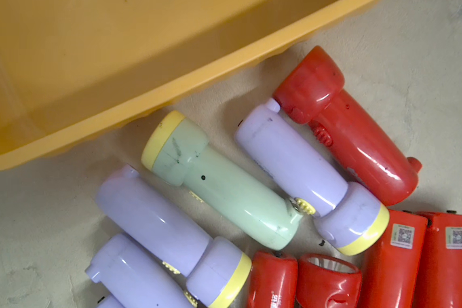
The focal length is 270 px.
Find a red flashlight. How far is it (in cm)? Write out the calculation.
Position in the image: (310, 95)
Edges: (294, 70), (408, 195)
Size in the image = √((408 - 294)² + (195 - 70)²) = 169 px
Real size ≈ 11.8 cm
Distance = focal length × real size / size in the image = 270 × 11.8 / 169 = 18.9 cm
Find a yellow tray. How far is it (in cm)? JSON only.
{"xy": [19, 55], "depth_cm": 21.3}
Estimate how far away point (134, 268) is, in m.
0.193
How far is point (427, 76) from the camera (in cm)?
22.2
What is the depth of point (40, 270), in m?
0.224
